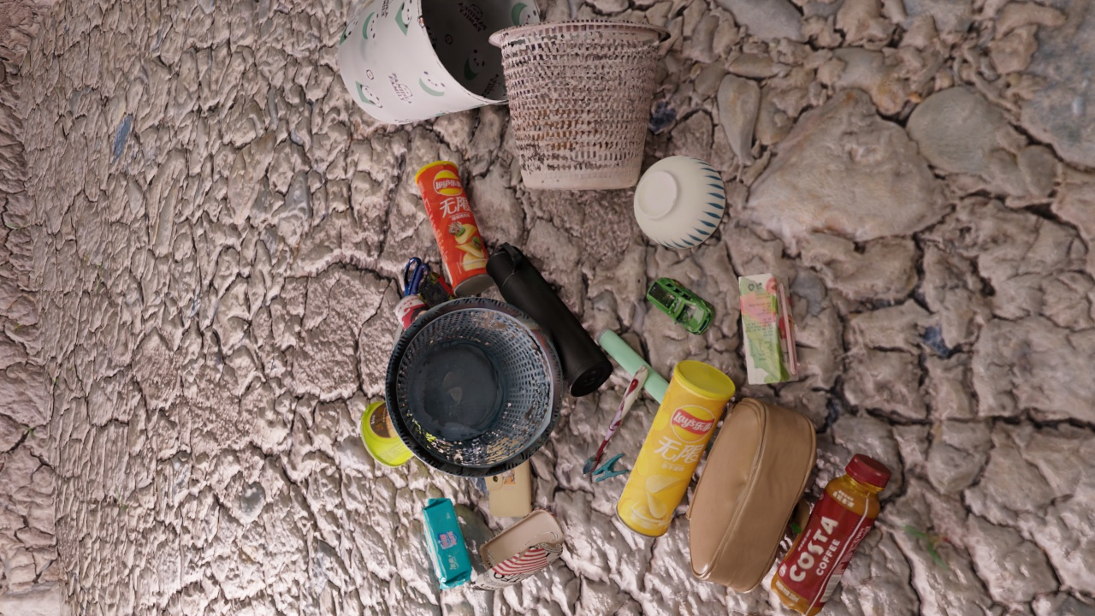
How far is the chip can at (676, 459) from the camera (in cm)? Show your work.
Opposite edges: (711, 365), (631, 529)
Real span across the view: about 21.4 cm
Apparent span = sqrt((711 - 631)^2 + (529 - 365)^2) = 182 px
Focal length: about 780 px
Depth = focal length * real span / apparent span = 780 * 21.4 / 182 = 91.7 cm
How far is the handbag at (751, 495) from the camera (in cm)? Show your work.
Opposite edges: (782, 406), (712, 582)
Real span across the view: about 20.6 cm
Apparent span = sqrt((782 - 712)^2 + (582 - 406)^2) = 189 px
Depth = focal length * real span / apparent span = 780 * 20.6 / 189 = 85.0 cm
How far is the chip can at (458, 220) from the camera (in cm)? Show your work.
Opposite edges: (433, 162), (477, 294)
Real span across the view: about 21.8 cm
Apparent span = sqrt((477 - 433)^2 + (294 - 162)^2) = 139 px
Depth = focal length * real span / apparent span = 780 * 21.8 / 139 = 122.3 cm
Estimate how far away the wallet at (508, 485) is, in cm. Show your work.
Opposite edges: (522, 462), (522, 517)
Real span across the view: about 8.0 cm
Apparent span = 517 - 462 = 55 px
Depth = focal length * real span / apparent span = 780 * 8.0 / 55 = 113.5 cm
